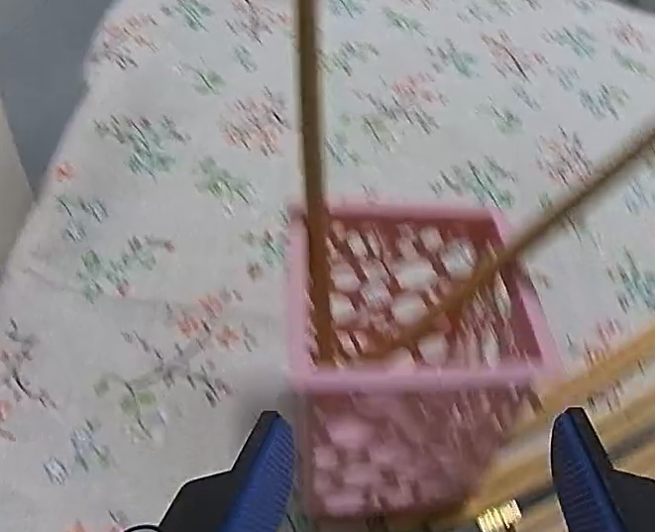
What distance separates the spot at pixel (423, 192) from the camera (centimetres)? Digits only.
34.6
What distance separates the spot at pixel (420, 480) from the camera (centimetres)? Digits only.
20.4
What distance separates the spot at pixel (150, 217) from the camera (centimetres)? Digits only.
32.0
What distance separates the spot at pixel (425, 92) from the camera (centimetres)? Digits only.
40.1
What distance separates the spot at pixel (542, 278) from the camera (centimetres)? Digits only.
31.7
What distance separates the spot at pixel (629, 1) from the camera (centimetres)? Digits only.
99.0
